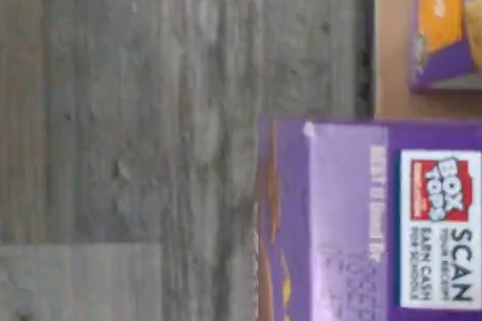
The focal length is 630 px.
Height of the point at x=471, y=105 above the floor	70 millimetres.
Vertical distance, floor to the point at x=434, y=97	70 millimetres.
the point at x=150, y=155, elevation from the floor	0 millimetres.
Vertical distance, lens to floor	455 millimetres.
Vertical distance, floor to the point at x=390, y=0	70 millimetres.
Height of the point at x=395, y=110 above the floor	69 millimetres.
